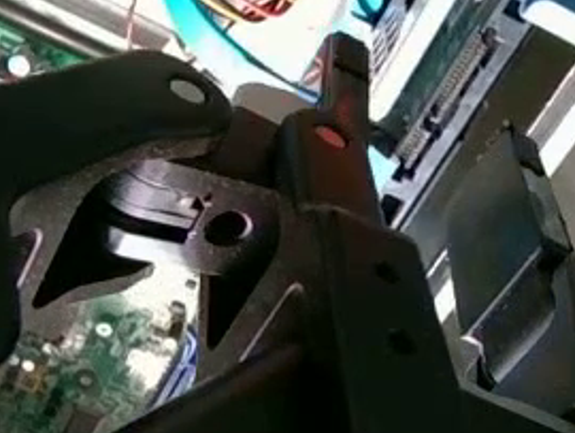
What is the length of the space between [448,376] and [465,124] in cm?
11.0

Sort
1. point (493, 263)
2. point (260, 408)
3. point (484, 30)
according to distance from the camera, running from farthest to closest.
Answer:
point (484, 30), point (493, 263), point (260, 408)

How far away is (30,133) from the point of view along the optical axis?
91 millimetres

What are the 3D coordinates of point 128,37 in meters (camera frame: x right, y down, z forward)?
(-0.060, -0.069, 0.329)

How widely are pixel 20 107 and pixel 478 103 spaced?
11.2 centimetres

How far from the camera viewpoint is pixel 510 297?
12.6 centimetres

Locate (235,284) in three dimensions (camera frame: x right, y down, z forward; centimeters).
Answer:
(-0.7, 0.9, 11.7)

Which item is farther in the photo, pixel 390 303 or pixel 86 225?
pixel 86 225

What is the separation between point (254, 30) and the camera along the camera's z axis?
12.76 inches

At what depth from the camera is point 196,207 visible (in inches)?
4.34

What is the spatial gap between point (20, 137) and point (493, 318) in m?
0.075

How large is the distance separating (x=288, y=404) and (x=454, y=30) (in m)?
0.119

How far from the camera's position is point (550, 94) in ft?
0.583

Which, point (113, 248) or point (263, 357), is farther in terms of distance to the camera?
point (113, 248)

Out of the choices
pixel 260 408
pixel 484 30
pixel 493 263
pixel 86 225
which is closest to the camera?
pixel 260 408

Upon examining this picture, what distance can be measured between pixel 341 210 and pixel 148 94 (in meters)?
0.027

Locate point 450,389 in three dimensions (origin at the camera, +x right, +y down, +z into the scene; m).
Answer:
(0.016, 0.017, 0.080)

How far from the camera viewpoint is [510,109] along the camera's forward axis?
0.180 metres

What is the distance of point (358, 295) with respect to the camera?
0.086 metres

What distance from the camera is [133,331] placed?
1.304ft

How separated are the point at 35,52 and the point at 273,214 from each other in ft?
0.796

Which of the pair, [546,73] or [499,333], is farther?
[546,73]

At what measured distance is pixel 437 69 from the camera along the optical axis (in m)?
0.182
